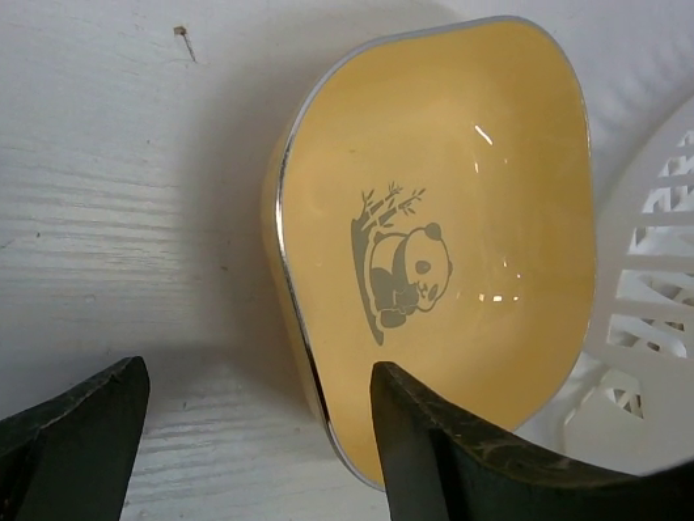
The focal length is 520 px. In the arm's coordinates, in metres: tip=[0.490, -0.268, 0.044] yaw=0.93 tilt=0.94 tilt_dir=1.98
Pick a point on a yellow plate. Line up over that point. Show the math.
Yellow plate: at (441, 231)
Spot straight below the gripper: (229, 362)
Error right in the picture ≈ 0.091 m
Error up in the picture ≈ 0.043 m
Picture right, in the arm's axes = (cos(yaw), sin(yaw)) = (cos(0.93), sin(0.93)) = (0.598, 0.802)
Picture up, in the arm's axes = (-sin(yaw), cos(yaw)) = (-0.802, 0.598)
Move = error right × picture right + error up × picture up = 0.091 × (0.598, 0.802) + 0.043 × (-0.802, 0.598) = (0.020, 0.099) m
New position = tip + move = (0.490, -0.268) + (0.020, 0.099) = (0.510, -0.169) m
Distance to move = √(0.020² + 0.099²) = 0.101 m
Lined up before moving (within 0.02 m)? 0.101 ≥ 0.02, so no
